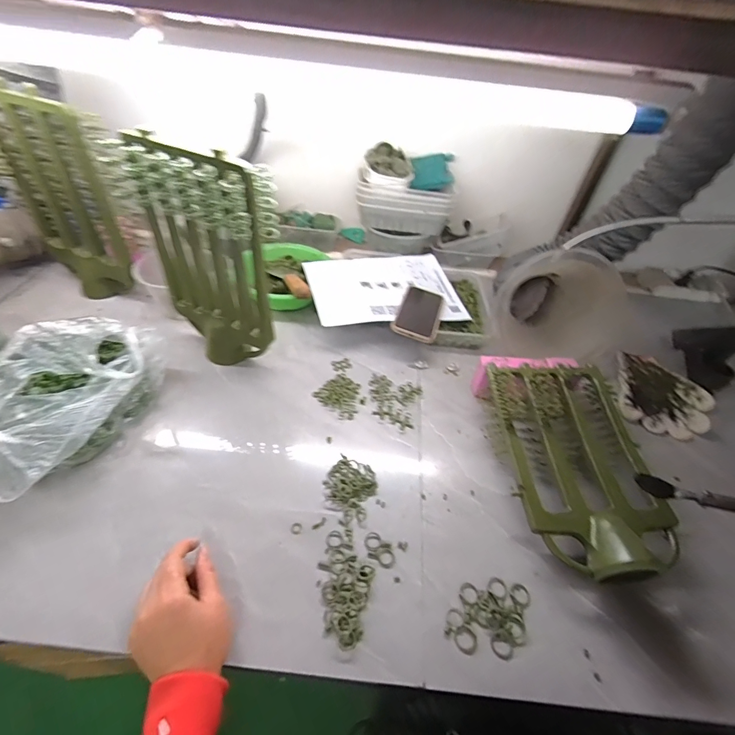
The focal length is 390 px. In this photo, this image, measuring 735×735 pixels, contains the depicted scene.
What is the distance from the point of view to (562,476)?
0.50 metres

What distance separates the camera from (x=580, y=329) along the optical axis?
0.77m

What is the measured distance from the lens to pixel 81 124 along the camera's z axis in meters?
0.59

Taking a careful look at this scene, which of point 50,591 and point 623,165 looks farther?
point 623,165

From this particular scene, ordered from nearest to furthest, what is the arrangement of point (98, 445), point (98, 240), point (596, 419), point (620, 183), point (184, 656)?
point (184, 656) → point (98, 445) → point (596, 419) → point (98, 240) → point (620, 183)

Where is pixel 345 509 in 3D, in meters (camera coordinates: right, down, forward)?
(-0.029, 0.184, 0.500)

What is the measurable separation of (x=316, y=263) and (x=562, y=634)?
730mm

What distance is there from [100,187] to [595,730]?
1.00 m

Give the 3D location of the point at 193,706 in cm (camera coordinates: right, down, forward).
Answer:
(-14.8, 28.8, 32.7)

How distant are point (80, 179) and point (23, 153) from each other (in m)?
0.12

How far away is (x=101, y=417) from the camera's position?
0.51m

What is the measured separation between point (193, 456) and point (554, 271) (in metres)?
0.69

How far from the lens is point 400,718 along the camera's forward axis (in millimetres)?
466

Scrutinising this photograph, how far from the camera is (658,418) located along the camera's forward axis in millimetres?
657

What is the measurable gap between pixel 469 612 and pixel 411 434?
242 millimetres

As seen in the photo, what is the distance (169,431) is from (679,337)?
942mm

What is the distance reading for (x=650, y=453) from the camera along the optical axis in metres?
0.59

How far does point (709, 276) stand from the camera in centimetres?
95.2

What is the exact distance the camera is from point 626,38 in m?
0.44

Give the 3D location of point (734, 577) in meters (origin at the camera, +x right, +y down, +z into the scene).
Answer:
(0.456, 0.260, 0.478)

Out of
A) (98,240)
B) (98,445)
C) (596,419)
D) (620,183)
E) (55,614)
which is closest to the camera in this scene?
(55,614)

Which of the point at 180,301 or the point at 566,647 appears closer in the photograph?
the point at 566,647

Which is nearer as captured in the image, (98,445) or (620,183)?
(98,445)
